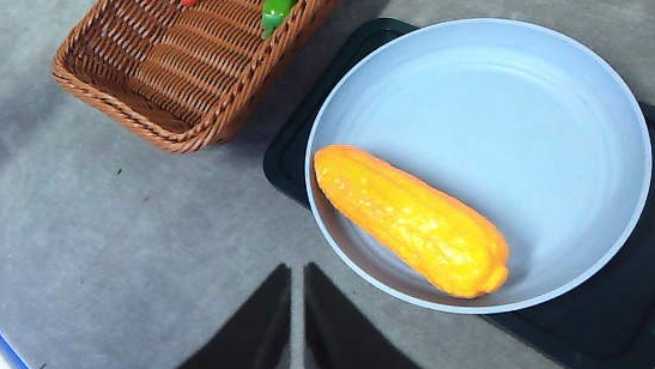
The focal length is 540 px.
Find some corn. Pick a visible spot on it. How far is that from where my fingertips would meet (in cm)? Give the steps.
Where the fingertips would meet: at (298, 279), depth ≈ 12.3 cm
Corn: at (413, 221), depth ≈ 29.8 cm
Forward = object depth − fingertip depth = 29.8 − 12.3 = 17.5 cm
Right of the fingertips ≈ 6.5 cm
Down from the fingertips ≈ 1.0 cm
Total distance = √(forward² + right² + down²) = √(17.5² + 6.5² + 1.0²) = 18.7 cm
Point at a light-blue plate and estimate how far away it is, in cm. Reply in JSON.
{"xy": [549, 92], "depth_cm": 35.0}
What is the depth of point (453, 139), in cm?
36.1
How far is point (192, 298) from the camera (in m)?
0.375
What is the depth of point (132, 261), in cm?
40.6
